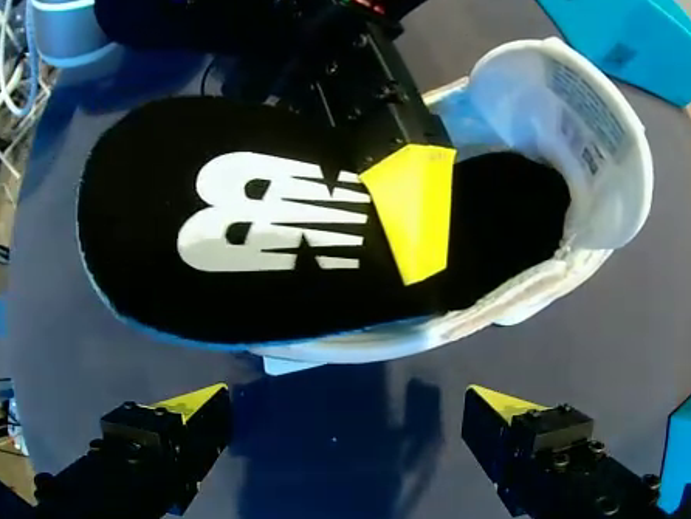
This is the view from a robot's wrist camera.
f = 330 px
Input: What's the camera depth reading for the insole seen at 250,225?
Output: Maybe 6.9 centimetres.
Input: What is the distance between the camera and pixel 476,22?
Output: The camera is 26.2 centimetres from pixel 476,22.
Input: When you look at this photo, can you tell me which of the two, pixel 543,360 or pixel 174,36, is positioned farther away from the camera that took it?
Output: It's pixel 543,360.
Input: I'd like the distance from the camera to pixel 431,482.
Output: About 17.3 centimetres from the camera.
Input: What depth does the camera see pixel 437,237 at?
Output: It's roughly 9.2 centimetres from the lens.
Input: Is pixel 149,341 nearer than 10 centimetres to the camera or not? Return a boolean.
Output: False
